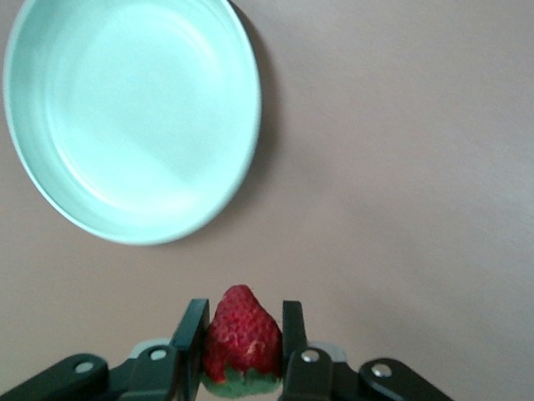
Question: Using column numbers that increase to the right, is the column of the strawberry at 242,344 the smaller number compared with the plate itself?
Answer: no

Question: Moving sideways, through which edge could the plate itself leave the frame after the shorter trip: left or right?
Answer: left

Question: If the plate itself and the strawberry at 242,344 swapped places, would the plate itself look smaller to the camera afterward?
Answer: no

Question: Moving straight from the camera at a steady speed, which of the plate itself or the strawberry at 242,344 would be reached later?
Answer: the plate itself

